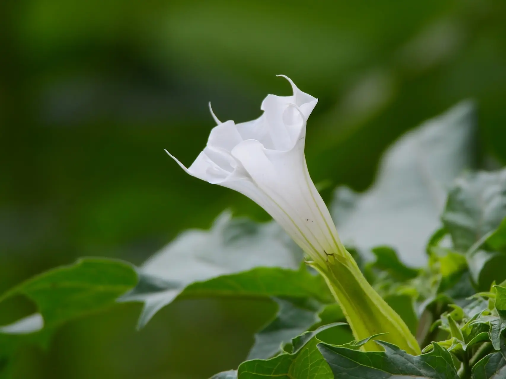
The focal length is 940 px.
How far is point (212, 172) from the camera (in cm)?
24.9
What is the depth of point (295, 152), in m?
0.24
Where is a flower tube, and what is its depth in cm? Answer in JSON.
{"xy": [295, 205], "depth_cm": 25.1}
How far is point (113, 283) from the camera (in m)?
0.33
